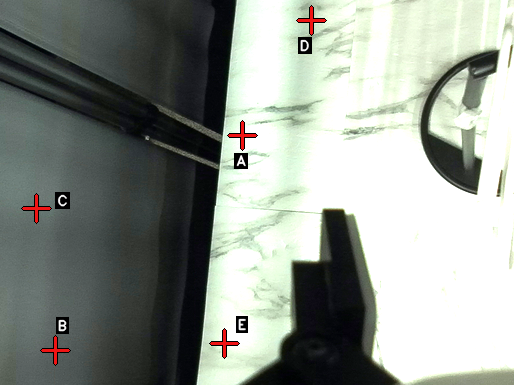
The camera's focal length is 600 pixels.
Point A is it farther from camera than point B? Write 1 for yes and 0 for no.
1
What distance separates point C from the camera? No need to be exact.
25 inches
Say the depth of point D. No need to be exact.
30 inches
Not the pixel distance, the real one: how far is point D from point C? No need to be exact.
15 inches
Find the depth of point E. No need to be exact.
29 inches
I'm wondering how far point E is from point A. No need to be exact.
10 inches
